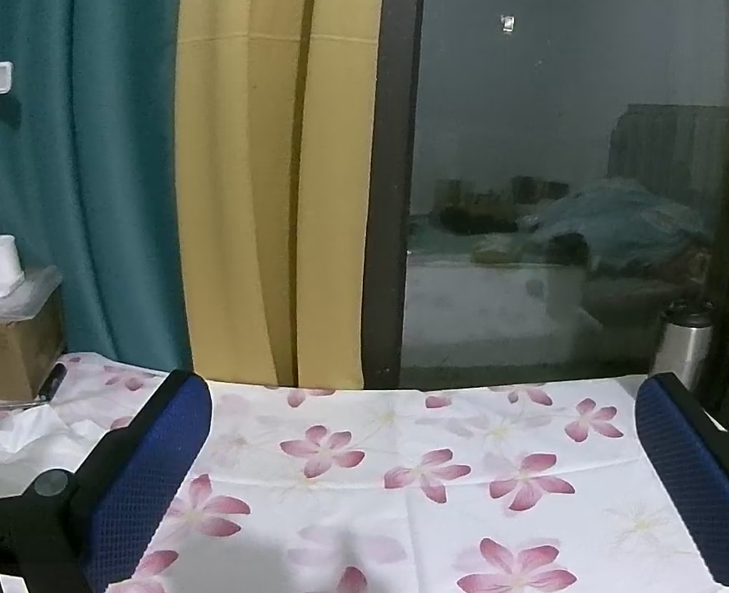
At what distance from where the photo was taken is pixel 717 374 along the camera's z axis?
947 mm

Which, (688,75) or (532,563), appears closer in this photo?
(532,563)

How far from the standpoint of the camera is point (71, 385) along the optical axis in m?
0.673

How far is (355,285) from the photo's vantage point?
0.667 m

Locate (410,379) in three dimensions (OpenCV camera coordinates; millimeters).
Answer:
(78, 146, 879)

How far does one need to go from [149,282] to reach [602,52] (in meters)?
0.839

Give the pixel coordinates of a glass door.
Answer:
(577, 101)

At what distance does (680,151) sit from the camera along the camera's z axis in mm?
881

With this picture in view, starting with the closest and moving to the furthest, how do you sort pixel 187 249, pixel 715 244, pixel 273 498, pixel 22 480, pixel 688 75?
pixel 22 480
pixel 273 498
pixel 187 249
pixel 688 75
pixel 715 244

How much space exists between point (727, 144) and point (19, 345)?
1.418 meters

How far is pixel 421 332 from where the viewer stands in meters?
0.877

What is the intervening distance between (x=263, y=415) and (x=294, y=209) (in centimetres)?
28.0

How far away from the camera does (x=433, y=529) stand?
47.8 cm

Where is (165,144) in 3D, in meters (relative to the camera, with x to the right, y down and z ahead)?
(-0.275, -0.196, 0.628)

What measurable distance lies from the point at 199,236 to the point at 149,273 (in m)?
0.112

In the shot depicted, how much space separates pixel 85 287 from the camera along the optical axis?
0.679m

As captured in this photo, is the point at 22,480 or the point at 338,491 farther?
the point at 338,491

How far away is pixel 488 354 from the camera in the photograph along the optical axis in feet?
3.012
